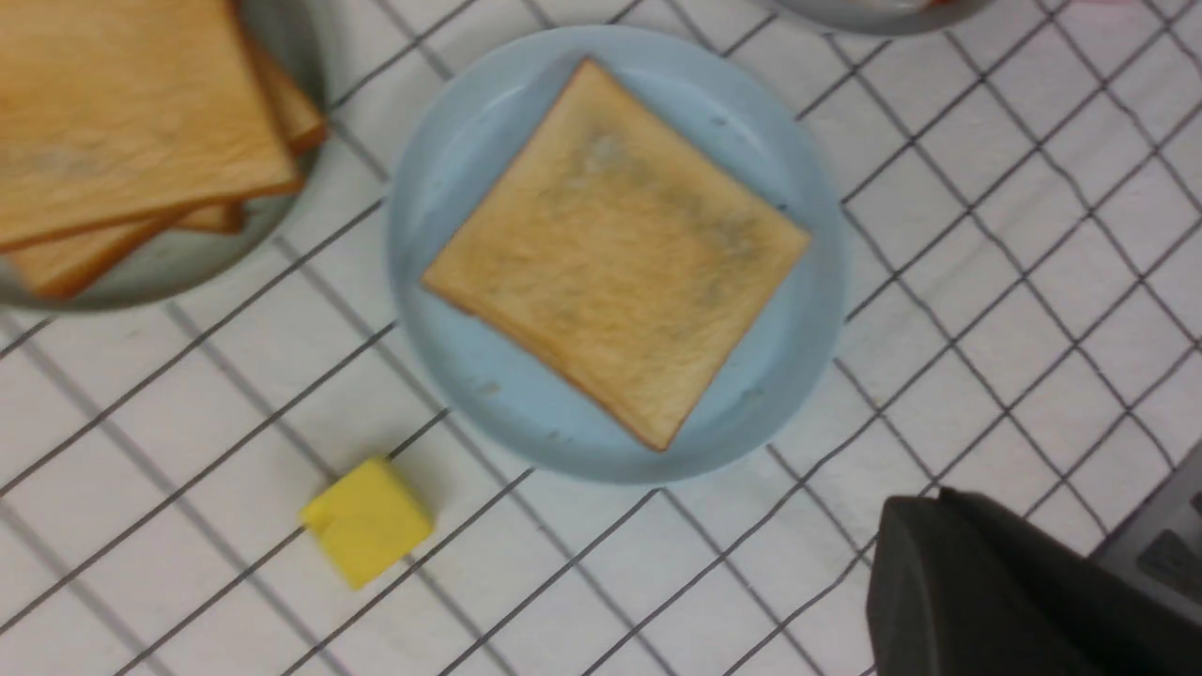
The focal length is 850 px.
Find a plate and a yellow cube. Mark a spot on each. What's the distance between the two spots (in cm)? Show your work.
Plate: at (528, 409), depth: about 34.7 cm
Yellow cube: at (369, 522), depth: about 30.3 cm
Gap across the image: about 6.4 cm
Depth gap = 34.7 - 30.3 = 4.4 cm
Distance = sqrt(gap across the image^2 + depth gap^2) = sqrt(6.4^2 + 4.4^2) = 7.8 cm
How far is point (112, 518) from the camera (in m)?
0.320
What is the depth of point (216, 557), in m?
0.326
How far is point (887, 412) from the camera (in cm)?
37.5
